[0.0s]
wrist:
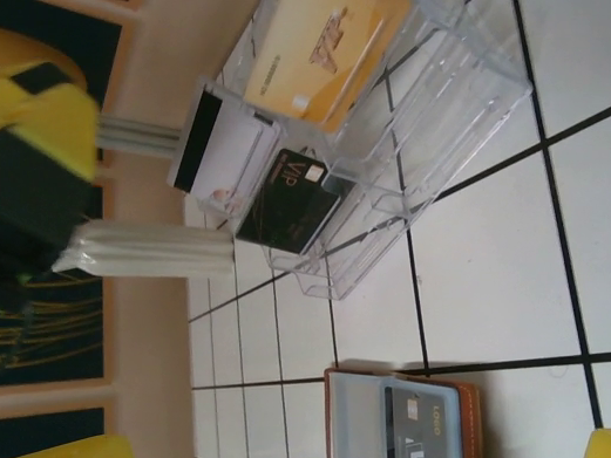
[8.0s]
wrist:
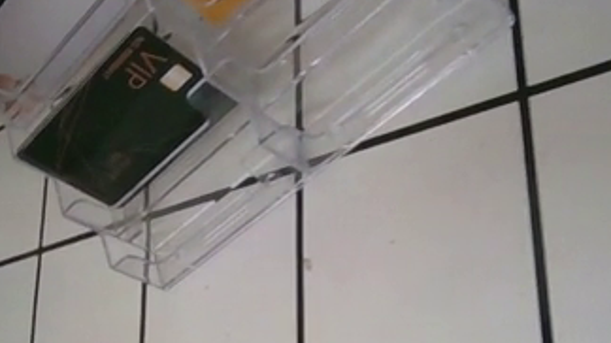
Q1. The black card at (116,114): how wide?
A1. about 4.9 cm

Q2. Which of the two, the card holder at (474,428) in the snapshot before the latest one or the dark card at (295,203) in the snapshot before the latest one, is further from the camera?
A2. the dark card

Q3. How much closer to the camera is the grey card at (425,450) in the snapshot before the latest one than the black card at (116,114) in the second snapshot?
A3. 5.6 cm

